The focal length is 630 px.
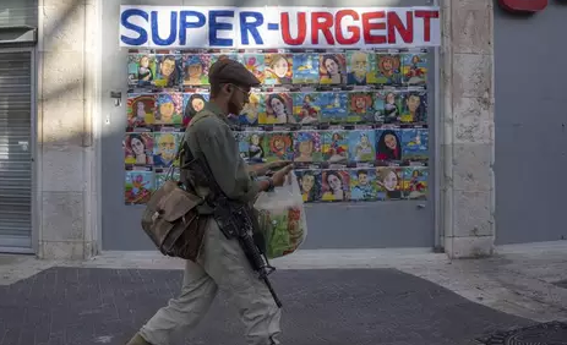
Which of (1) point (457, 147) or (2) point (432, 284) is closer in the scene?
(2) point (432, 284)

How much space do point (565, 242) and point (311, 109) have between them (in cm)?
383

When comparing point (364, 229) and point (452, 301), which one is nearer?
point (452, 301)

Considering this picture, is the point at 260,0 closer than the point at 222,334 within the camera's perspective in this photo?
No

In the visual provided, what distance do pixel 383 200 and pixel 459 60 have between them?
76.5 inches

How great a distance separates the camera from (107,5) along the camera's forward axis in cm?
749

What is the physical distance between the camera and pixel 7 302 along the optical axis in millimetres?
5681

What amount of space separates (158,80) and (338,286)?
10.7 feet

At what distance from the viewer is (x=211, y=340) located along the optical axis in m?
4.76

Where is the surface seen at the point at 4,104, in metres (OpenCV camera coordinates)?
(-3.50, -0.85, 7.86)

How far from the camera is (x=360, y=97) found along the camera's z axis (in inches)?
303

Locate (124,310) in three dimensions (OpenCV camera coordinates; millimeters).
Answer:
(-1380, 1192, 5503)

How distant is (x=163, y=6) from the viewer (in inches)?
295

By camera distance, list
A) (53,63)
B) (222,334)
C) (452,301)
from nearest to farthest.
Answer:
(222,334) < (452,301) < (53,63)

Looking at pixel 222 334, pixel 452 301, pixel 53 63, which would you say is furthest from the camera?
pixel 53 63

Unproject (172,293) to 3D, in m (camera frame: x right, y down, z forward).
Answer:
(-1.07, 1.15, 6.07)

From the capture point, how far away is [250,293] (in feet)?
11.5

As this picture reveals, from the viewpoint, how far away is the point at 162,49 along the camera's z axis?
24.6 feet

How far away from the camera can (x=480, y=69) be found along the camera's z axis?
767cm

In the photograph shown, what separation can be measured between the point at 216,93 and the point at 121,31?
429 cm

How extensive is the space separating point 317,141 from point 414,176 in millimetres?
1288

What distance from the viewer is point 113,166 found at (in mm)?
7525

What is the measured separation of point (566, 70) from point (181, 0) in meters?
5.08
